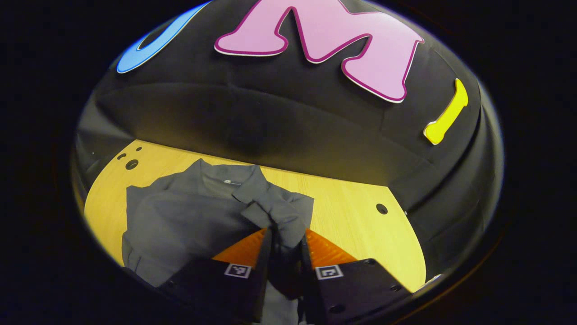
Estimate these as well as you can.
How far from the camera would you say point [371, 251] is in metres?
0.236 meters
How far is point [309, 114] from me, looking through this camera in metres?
0.243 meters
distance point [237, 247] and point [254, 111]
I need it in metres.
0.237 meters
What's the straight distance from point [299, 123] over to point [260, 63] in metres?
0.143 meters
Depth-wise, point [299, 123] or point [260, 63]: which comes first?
point [260, 63]
